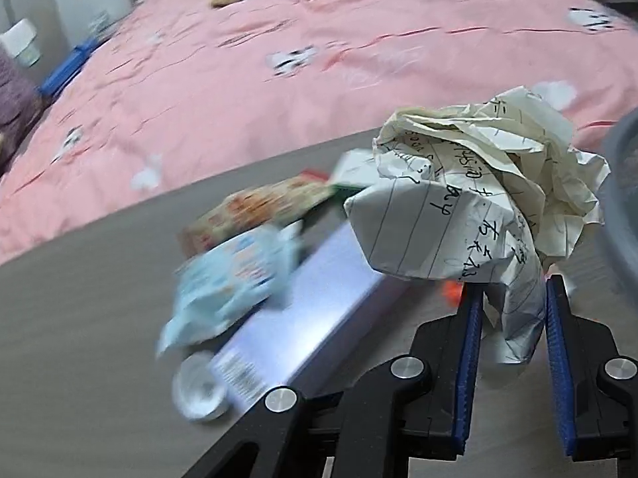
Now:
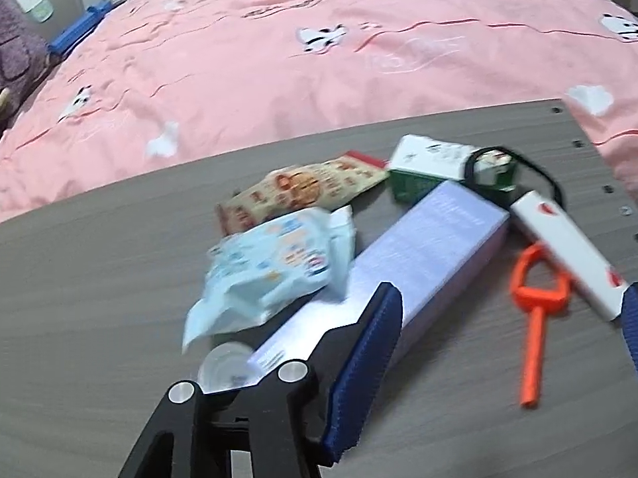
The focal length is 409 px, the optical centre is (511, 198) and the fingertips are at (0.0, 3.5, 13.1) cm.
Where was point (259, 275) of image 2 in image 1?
[215, 290]
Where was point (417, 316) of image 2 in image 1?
[352, 317]
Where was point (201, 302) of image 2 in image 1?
[171, 318]
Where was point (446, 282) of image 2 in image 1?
[377, 285]
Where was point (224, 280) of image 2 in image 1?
[186, 297]
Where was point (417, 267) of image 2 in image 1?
[349, 273]
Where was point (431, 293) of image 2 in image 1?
[363, 295]
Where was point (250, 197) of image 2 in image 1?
[209, 221]
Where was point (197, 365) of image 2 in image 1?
[172, 374]
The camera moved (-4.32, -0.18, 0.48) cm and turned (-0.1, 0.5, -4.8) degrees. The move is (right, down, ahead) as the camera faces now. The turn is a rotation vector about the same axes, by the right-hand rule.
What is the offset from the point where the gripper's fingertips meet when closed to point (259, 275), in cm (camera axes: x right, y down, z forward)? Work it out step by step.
In image 1: (215, 290)
Lens distortion: too large to triangulate
Depth ~ 16.9 cm
Right of the camera ~ -12.3 cm
Down from the camera ~ 3.8 cm
From the fingertips = (right, down, depth) - fingertips = (-12.3, 3.8, 16.9) - (0.0, 3.5, 13.1) = (-12.3, 0.3, 3.8) cm
Between the fingers? no
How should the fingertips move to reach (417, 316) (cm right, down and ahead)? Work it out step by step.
In image 1: (352, 317)
Lens distortion: too large to triangulate
Depth ~ 18.3 cm
Right of the camera ~ -4.4 cm
Down from the camera ~ 5.6 cm
From the fingertips = (right, down, depth) - fingertips = (-4.4, 5.6, 18.3) - (0.0, 3.5, 13.1) = (-4.4, 2.1, 5.2) cm
Between the fingers? no
